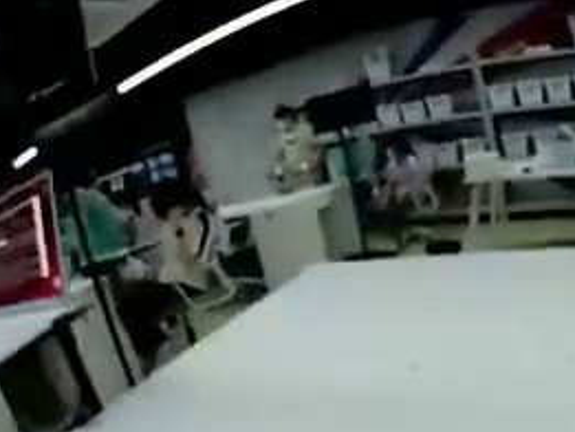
Work out how far the point at (560, 344) is from the camera's viewpoint. In meters, please.
0.57 m
what depth is the point at (474, 241) at
In meters, please.
4.00 m
quick check: the point at (470, 424) or the point at (252, 265) closer to cam?
The point at (470, 424)
Estimate depth: the point at (514, 98). In meters, please.
4.84 m
